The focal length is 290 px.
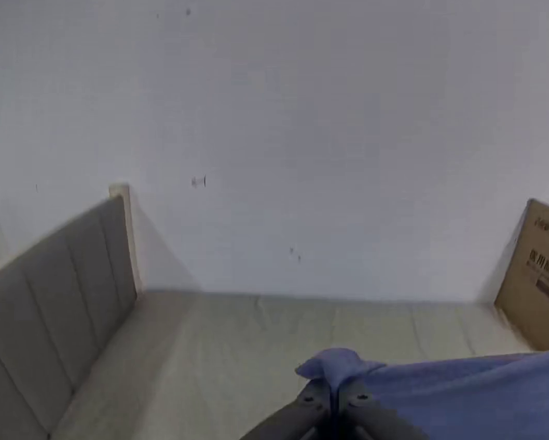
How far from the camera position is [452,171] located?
887 millimetres

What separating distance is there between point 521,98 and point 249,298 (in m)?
1.255

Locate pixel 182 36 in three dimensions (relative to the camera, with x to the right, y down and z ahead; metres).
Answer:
(-0.307, -0.573, 0.803)

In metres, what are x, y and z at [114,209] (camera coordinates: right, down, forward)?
(-0.510, -0.047, 0.871)

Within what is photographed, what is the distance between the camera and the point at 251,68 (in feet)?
2.735

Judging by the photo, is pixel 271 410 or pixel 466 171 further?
pixel 466 171

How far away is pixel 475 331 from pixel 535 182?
661 millimetres

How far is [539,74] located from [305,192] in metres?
1.027

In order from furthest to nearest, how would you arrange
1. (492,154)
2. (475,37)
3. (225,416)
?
1. (492,154)
2. (475,37)
3. (225,416)

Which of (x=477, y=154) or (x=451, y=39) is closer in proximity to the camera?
(x=451, y=39)

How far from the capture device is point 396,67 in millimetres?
802

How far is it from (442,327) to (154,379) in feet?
3.047

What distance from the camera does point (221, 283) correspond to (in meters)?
1.051

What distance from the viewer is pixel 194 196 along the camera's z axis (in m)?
0.961

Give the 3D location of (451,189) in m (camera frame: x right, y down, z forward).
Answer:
(0.611, -0.125, 0.906)

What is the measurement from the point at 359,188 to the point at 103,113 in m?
0.898

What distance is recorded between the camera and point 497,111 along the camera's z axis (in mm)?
802

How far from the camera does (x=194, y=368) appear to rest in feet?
2.257

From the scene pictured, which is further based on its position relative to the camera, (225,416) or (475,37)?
(475,37)

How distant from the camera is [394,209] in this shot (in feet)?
3.090

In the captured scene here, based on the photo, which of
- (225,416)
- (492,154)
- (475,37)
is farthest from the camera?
(492,154)

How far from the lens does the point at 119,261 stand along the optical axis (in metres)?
0.883

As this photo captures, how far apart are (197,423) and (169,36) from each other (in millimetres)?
1056
